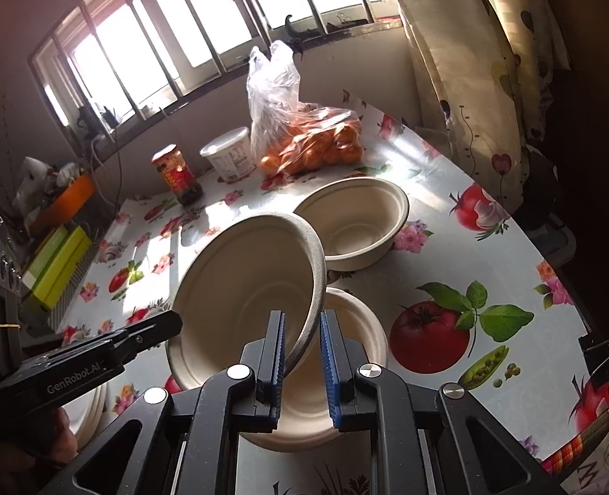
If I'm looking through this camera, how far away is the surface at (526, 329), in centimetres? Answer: Maybe 16.4 cm.
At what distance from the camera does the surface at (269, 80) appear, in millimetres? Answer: Looks like 349 mm.
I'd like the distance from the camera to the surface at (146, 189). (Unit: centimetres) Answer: Close to 75.6 cm.
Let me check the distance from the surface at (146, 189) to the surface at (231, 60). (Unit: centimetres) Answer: I get 47.5 cm.
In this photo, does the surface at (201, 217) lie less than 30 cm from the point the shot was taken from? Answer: no
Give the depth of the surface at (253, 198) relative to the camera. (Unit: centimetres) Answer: That's 48.3 cm.
